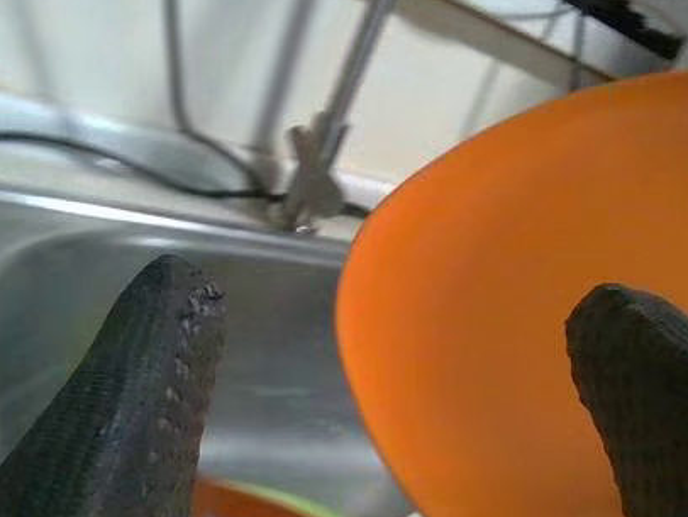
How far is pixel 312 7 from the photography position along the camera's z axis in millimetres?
496

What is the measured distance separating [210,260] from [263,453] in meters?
0.163

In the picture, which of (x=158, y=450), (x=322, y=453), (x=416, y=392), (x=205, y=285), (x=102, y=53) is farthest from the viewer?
(x=322, y=453)

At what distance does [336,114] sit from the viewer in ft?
1.582

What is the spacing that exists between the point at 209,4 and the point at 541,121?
269 millimetres

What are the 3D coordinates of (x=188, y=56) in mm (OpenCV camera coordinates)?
(-108, -140, 472)

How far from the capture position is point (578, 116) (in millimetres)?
286

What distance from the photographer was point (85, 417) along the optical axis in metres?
0.065

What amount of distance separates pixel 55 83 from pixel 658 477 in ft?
1.472

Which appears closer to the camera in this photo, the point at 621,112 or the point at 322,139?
the point at 621,112

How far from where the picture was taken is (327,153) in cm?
48.8

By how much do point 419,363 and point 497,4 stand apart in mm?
363

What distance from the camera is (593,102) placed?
0.284 metres

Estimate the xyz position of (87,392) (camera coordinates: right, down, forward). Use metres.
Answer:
(-0.026, 0.014, 0.068)

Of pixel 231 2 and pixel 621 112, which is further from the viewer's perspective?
pixel 231 2

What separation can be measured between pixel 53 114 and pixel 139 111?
0.190 ft

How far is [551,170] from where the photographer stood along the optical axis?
29.0 cm

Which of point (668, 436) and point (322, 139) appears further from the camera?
point (322, 139)

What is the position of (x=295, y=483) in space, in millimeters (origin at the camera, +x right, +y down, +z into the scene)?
(-36, 166, 494)

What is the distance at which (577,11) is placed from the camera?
575 mm

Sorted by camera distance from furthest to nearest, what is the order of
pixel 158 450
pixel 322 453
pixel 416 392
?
pixel 322 453
pixel 416 392
pixel 158 450

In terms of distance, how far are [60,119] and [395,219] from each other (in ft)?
0.873

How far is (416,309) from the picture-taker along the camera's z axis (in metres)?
0.294
